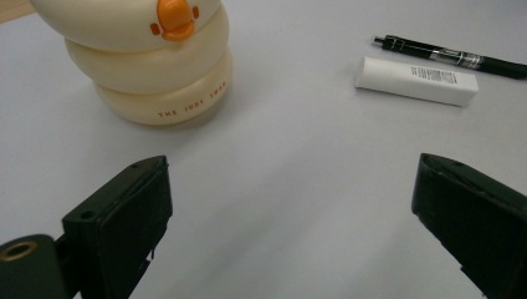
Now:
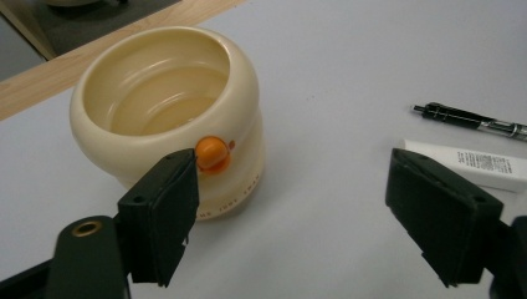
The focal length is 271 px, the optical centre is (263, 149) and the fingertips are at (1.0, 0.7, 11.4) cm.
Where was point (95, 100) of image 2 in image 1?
out of view
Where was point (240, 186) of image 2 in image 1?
[206, 87]
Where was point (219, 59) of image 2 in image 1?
out of view
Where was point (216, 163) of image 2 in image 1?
[179, 26]
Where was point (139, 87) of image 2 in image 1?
out of view
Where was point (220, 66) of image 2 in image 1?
out of view
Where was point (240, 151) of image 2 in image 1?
[205, 34]
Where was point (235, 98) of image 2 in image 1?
out of view
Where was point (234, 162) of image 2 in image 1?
[198, 40]
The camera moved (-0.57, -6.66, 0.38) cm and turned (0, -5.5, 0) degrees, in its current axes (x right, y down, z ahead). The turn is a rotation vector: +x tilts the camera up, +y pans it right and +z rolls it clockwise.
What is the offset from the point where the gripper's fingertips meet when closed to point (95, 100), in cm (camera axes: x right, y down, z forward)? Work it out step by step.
Same point in image 1: out of view, so can't triangulate
Estimated depth ≈ 15.2 cm
Right of the camera ≈ -9.6 cm
Down from the camera ≈ -2.8 cm
From the fingertips = (right, down, depth) − fingertips = (-9.6, -2.8, 15.2) − (1.0, 0.7, 11.4) = (-10.6, -3.5, 3.8) cm
Between the fingers? no
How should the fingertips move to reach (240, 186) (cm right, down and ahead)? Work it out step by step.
Same point in image 1: (206, 87)
Lens distortion: small
With the camera's turn undone = (206, 87) rotated by (0, 5.5, 0) degrees = (233, 88)
Parallax in y = 88 − 186 = -98 px
Pixels from centre = 88 − 149 = -61 px
Depth = (focal length × move down − pixels from centre × move ahead) / parallax = (271 × (-6.66) − (-61) × 0.38) / (-98) = (-1804.86 − (-23.18)) / (-98) = -1781.68 / (-98) = 18.2 cm
Right of the camera = (x − centre x) × depth / focal length = (240 − 263) × 18.2 / 271 = -1.5 cm
Down from the camera = (y − centre y) × depth / focal length = (186 − 149) × 18.2 / 271 = 2.5 cm
From the fingertips = (right, down, depth) − fingertips = (-1.5, 2.5, 18.2) − (1.0, 0.7, 11.4) = (-2.5, 1.8, 6.8) cm
Between the fingers? no
